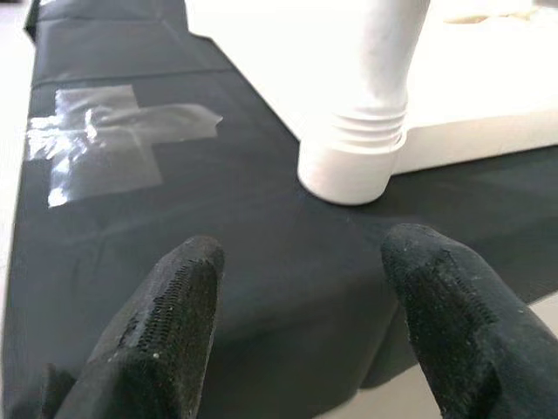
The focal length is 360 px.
sensor-to-point (371, 138) distance (cm): 19.2
point (276, 326) depth (cm): 15.2
point (134, 14) z distance from camera (cm): 48.3
nearest pick (point (42, 319), point (402, 128)): point (42, 319)
